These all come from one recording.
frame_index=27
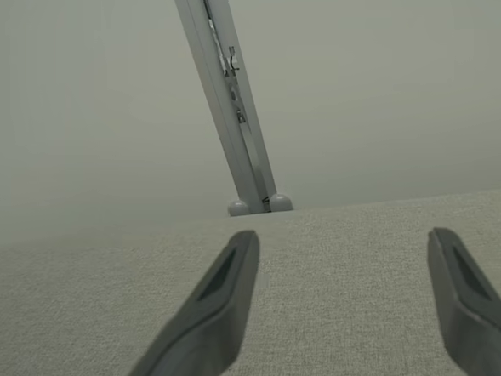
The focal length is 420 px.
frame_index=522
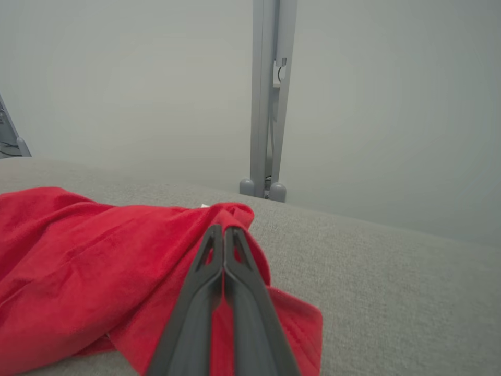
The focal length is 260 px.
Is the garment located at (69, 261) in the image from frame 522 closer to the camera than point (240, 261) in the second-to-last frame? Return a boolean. false
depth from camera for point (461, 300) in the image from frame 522 213 millimetres
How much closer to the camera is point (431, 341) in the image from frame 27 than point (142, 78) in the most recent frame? 376 millimetres
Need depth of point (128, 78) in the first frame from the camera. 736 millimetres
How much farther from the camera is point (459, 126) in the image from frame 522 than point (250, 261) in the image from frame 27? 362 millimetres
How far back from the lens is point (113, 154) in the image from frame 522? 785 millimetres
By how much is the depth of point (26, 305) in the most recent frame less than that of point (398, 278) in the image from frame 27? 177 millimetres
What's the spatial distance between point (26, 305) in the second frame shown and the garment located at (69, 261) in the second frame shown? 35 millimetres
